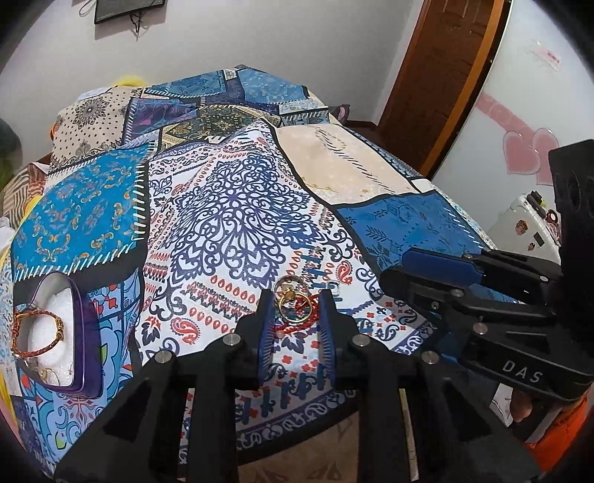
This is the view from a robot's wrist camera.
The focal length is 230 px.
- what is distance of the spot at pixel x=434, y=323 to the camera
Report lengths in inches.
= 4.6
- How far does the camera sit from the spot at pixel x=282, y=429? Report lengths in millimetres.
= 78
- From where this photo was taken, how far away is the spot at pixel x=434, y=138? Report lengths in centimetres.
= 138.2
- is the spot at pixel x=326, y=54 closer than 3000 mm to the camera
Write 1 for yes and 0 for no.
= 1
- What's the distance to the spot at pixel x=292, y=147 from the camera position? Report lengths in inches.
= 10.4
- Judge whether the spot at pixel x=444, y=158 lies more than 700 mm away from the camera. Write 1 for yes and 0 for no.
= 1
